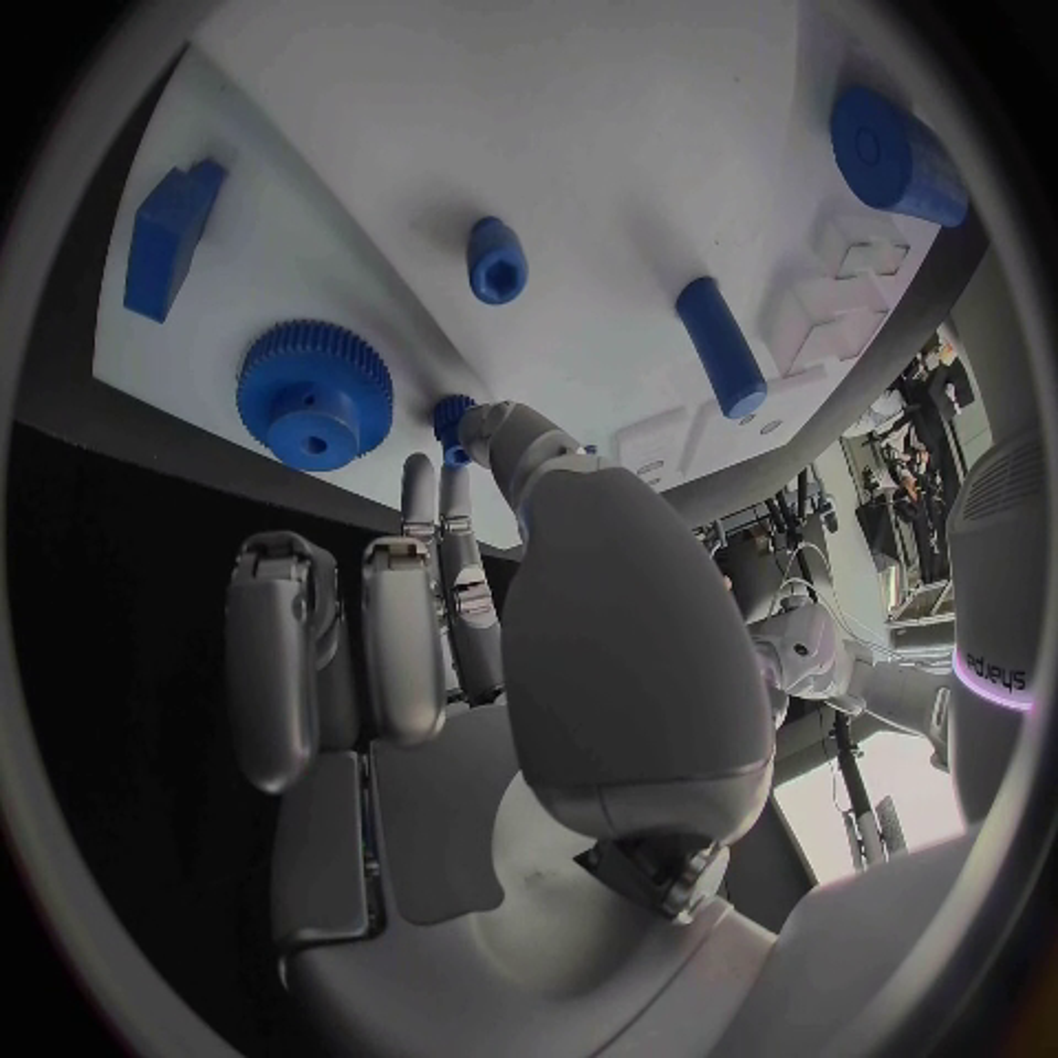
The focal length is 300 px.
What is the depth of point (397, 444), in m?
0.144
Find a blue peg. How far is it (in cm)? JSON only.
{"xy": [721, 342], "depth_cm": 7.2}
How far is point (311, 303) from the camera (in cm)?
6.8
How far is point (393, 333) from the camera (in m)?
0.089
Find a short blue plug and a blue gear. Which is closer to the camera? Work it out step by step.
Short blue plug: pixel (497, 258), depth ≈ 5.1 cm
Blue gear: pixel (316, 391), depth ≈ 8.1 cm
Compare the depths: 5.1 < 8.1
Closer to the camera: short blue plug
